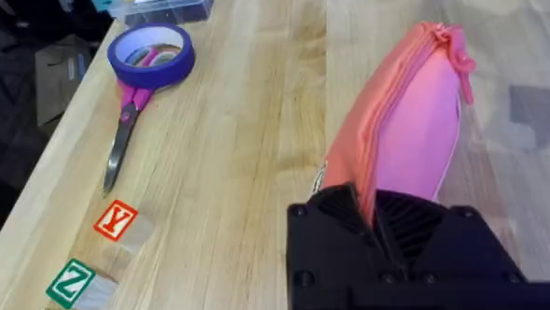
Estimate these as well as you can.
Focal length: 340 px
Question: How far does the camera sit from point (419, 309) (cm)? Roughly is fine.
Answer: 9

Question: closer one? point (228, 281) / point (475, 299)
Answer: point (475, 299)

Question: Estimate the distance from the camera to point (149, 178). Answer in cm. Roughly is fine.
Answer: 34

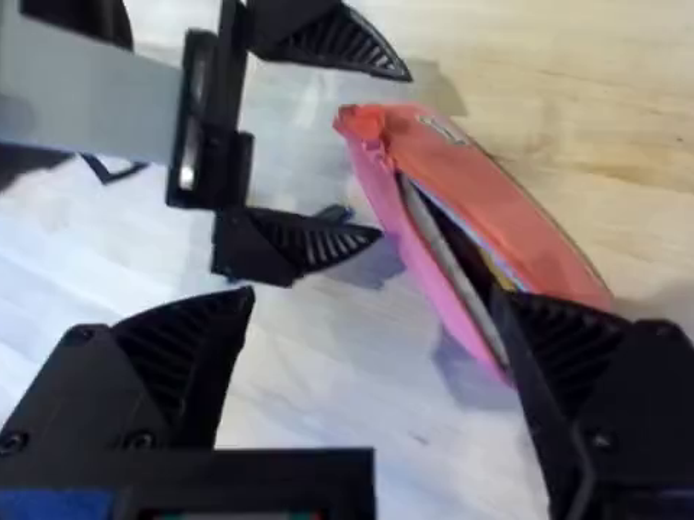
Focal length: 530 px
Question: How far does the camera sit from point (191, 163) (cm)? Roughly is fine.
Answer: 30

Question: closer one? point (457, 117) / point (15, 321)
Answer: point (457, 117)

Question: Estimate the distance from the camera to point (511, 152). Answer in cm. Roughly is fine.
Answer: 37

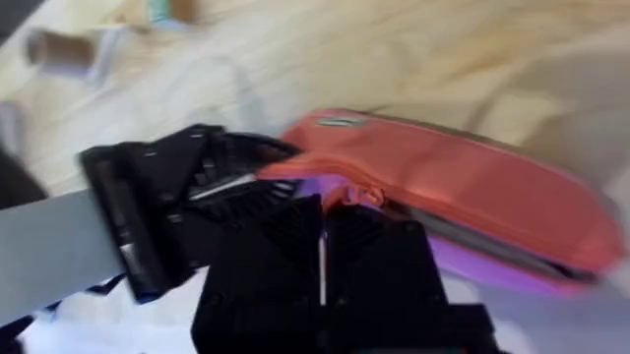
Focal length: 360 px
Question: How far does the camera sit from point (553, 43) (cm)? Roughly is fine.
Answer: 23

Question: closer one? point (358, 65) / point (604, 286)
Answer: point (604, 286)

Question: Estimate the distance from the camera to point (376, 28). Answer in cm. Roughly is fine.
Answer: 29

